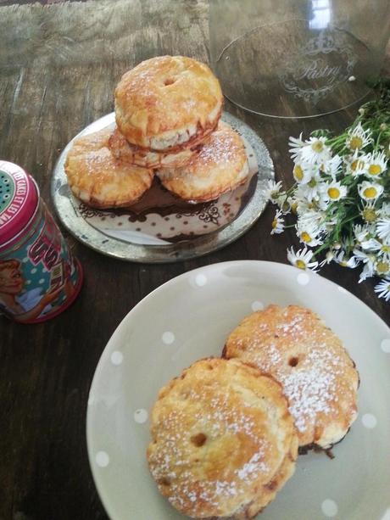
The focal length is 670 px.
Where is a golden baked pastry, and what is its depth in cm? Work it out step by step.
Position in the image: (301, 368)
Edges: (257, 312), (347, 431)
Apparent size = √((347 − 257)² + (431 − 312)²) = 149 px
True size ≈ 10.0 cm
Distance from the camera = focal length × true size ÷ apparent size = 670 × 10.0 ÷ 149 = 45.0 cm
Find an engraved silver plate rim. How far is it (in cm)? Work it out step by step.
Position in the image: (171, 248)
Edges: (61, 220), (266, 199)
Apparent size = √((266 − 61)² + (220 − 199)²) = 206 px
True size ≈ 17.8 cm
Distance from the camera = focal length × true size ÷ apparent size = 670 × 17.8 ÷ 206 = 57.9 cm
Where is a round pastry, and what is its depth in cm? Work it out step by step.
Position in the image: (220, 440)
Edges: (215, 518), (227, 362)
Apparent size = √((227 − 215)² + (518 − 362)²) = 156 px
True size ≈ 9.7 cm
Distance from the camera = focal length × true size ÷ apparent size = 670 × 9.7 ÷ 156 = 41.7 cm
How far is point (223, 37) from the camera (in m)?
0.758
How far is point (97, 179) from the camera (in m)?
0.578
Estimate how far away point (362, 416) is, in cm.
45.8
